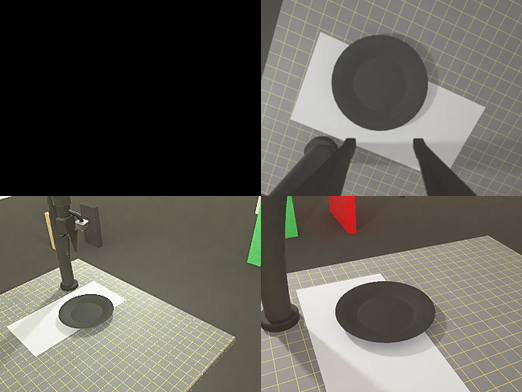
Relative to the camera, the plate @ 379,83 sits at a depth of 16 inches.
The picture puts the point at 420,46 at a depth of 16 inches.
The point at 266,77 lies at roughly 16 inches from the camera.
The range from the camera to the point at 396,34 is 15 inches.
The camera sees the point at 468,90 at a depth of 17 inches.
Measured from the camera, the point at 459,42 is 16 inches away.
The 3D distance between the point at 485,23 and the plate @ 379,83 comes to 12 inches.
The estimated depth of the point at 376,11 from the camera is 15 inches.
